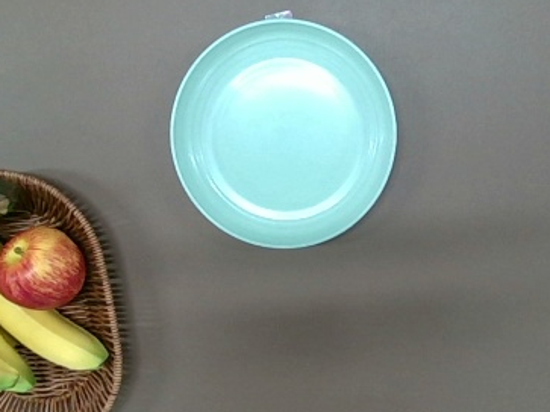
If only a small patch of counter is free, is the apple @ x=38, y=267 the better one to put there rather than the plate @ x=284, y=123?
yes
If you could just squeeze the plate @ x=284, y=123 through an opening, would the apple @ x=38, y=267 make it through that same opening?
yes
